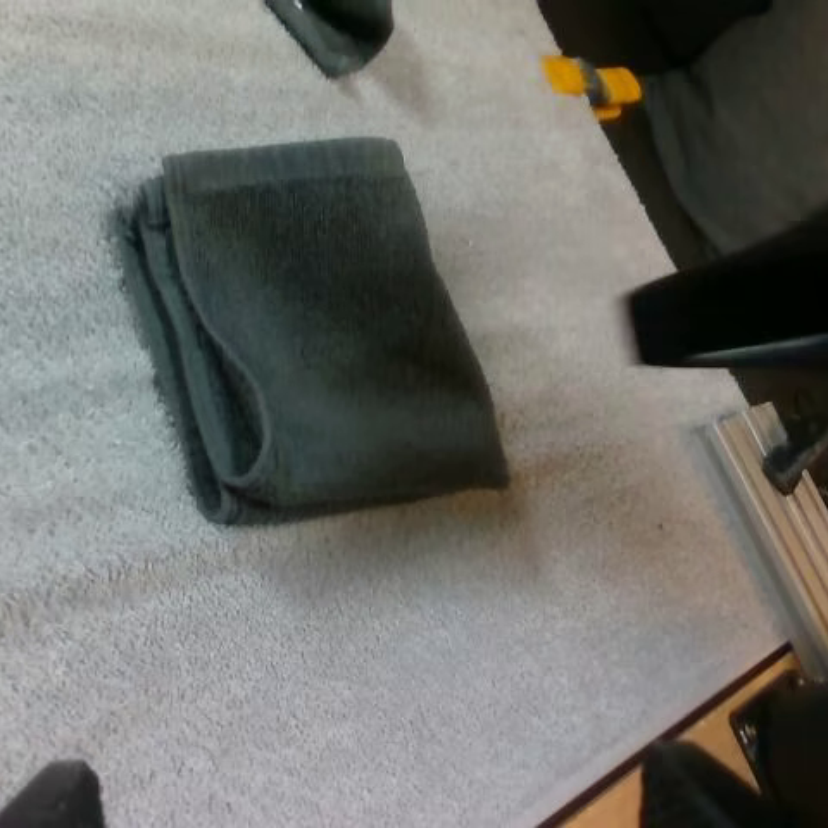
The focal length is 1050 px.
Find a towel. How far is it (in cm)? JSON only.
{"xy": [325, 388], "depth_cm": 40.1}
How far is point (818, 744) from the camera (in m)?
0.50
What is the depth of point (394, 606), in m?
0.39
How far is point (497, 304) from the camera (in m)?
0.49
